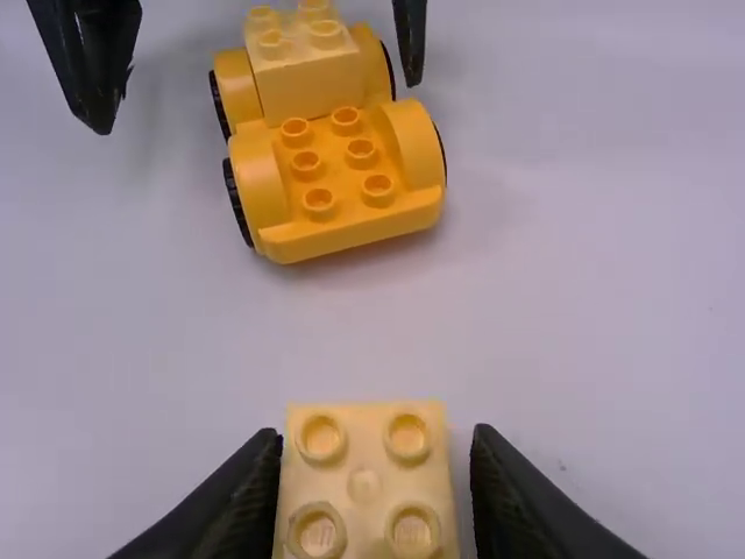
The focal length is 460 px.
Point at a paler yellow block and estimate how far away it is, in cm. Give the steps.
Position in the image: (366, 488)
Edge pixels: (281, 480), (449, 480)
Span in pixels = 449 - 281 = 168 px
Physical span: about 3.2 cm
Distance = focal length * physical span / span in pixels = 460 * 3.2 / 168 = 8.8 cm
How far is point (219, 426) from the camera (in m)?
0.113
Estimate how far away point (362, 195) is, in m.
0.124
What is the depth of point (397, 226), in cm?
12.8
